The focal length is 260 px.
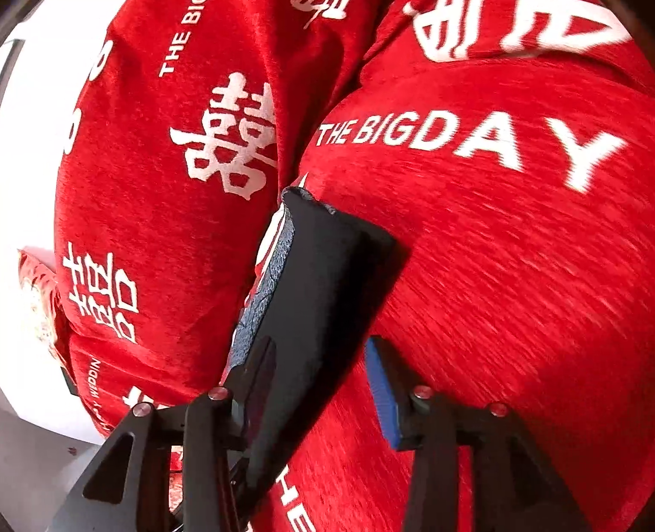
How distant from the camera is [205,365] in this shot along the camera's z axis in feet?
1.700

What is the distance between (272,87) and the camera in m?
0.291

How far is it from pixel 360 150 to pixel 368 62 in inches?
7.84

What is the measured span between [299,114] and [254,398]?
35.7 cm

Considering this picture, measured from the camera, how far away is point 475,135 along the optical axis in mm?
102

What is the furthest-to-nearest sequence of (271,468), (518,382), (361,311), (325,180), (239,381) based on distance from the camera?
(325,180) → (271,468) → (361,311) → (239,381) → (518,382)

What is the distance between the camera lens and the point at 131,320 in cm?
45.1

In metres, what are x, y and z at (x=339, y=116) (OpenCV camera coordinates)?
(0.016, -0.185, 0.288)

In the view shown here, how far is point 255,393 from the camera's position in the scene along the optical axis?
81 millimetres

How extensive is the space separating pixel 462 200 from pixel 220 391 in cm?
12.0

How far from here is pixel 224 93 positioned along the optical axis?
1.029 feet

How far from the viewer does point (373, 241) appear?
12.9cm

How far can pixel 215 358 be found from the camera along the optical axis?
522mm

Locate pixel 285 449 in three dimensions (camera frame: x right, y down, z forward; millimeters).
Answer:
(-32, 143, 168)

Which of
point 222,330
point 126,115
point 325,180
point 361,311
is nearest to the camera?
point 361,311

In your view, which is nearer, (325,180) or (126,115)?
(325,180)

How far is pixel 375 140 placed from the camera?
188mm

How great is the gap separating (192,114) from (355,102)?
25.1 cm

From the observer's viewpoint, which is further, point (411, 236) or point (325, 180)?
point (325, 180)

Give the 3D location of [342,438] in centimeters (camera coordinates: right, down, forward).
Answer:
(0.9, 9.6, 12.4)

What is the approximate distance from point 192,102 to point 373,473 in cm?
47.8

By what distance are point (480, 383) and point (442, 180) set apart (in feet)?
0.301

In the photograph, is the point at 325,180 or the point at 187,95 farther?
the point at 187,95
